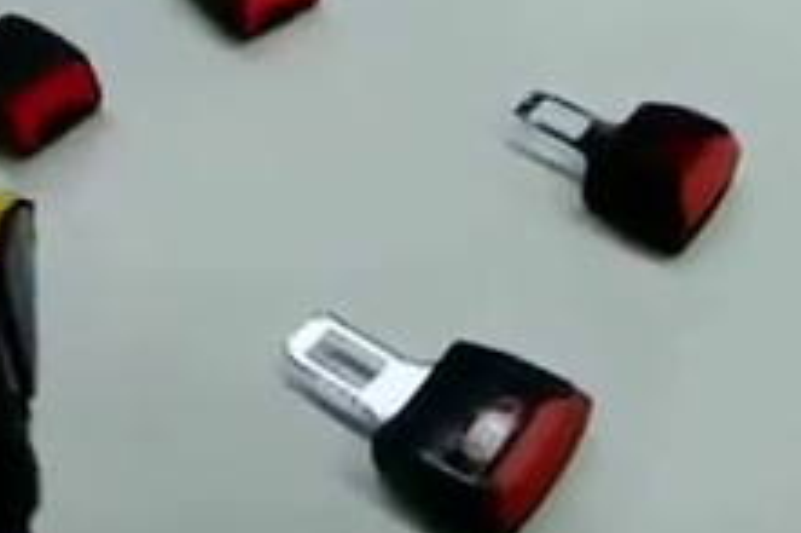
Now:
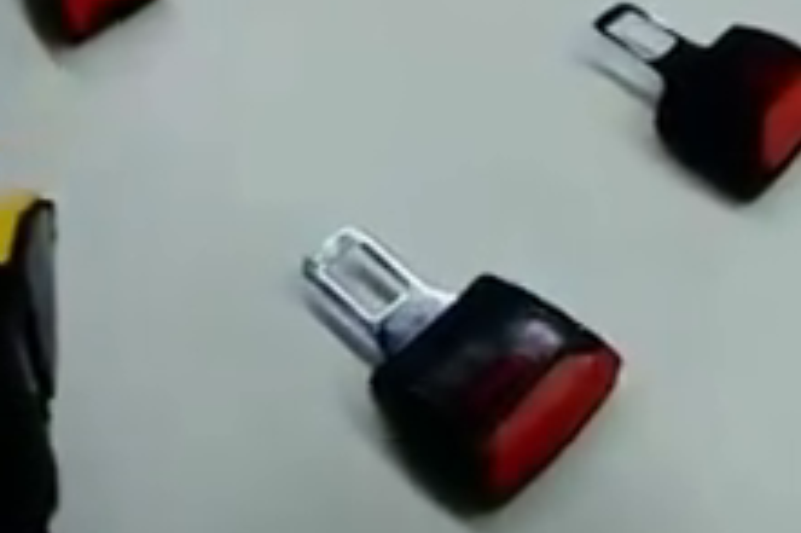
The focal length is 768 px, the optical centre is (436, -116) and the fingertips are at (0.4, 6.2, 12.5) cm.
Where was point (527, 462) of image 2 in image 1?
[525, 499]
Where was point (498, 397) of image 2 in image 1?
[492, 444]
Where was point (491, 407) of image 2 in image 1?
[487, 454]
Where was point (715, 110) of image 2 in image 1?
[635, 180]
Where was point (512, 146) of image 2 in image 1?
[455, 227]
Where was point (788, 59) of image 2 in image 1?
[697, 129]
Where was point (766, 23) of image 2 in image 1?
[672, 99]
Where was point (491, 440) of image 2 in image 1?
[492, 483]
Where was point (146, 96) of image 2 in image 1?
[101, 205]
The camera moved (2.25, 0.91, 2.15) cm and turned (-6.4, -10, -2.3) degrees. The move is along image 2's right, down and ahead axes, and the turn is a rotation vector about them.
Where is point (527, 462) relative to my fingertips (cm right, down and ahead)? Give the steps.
Match in image 1: (525, 499)
Lens distortion: large, but it mostly cancels out here
With the camera's turn undone = (525, 499) rotated by (6.4, 10, 2.3) degrees = (630, 391)
Disparity in x = 630 - 527 = 103 px
Pixels from centre = 630 - 436 = 194 px
Depth = (focal length * move right - pixels from centre * move ahead) / disparity = (768 * 2.25 - 194 * 2.15) / 103 = (1728 - 417.1) / 103 = 1310.9 / 103 = 12.7 cm
Right of the camera: about 1.9 cm
Down from the camera: about 12.2 cm
From the fingertips = (right, down, depth) - fingertips = (1.9, 12.2, 12.7) - (0.4, 6.2, 12.5) = (1.5, 6.0, 0.2) cm
Is that point where the fingertips would close? no
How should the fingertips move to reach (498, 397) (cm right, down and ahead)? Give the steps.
Match in image 1: (492, 444)
Lens distortion: large, but it mostly cancels out here
With the camera's turn undone = (492, 444) rotated by (6.4, 10, 2.3) degrees = (601, 338)
Disparity in x = 601 - 498 = 103 px
Pixels from centre = 601 - 436 = 165 px
Depth = (focal length * move right - pixels from centre * move ahead) / disparity = (768 * 2.25 - 165 * 2.15) / 103 = (1728 - 354.75) / 103 = 1373.25 / 103 = 13.3 cm
Right of the camera: about 1.3 cm
Down from the camera: about 10.6 cm
From the fingertips = (right, down, depth) - fingertips = (1.3, 10.6, 13.3) - (0.4, 6.2, 12.5) = (0.9, 4.4, 0.8) cm
Is that point where the fingertips would close? no
